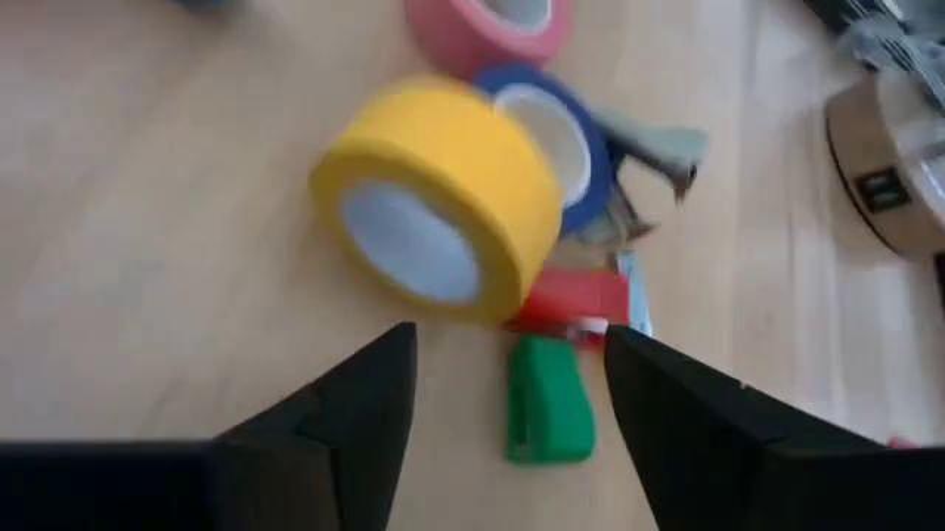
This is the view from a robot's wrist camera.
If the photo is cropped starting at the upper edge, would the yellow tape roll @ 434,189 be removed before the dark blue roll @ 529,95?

no

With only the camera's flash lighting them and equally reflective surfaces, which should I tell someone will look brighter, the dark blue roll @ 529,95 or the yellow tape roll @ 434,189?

the yellow tape roll

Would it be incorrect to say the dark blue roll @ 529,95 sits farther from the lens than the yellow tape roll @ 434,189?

no

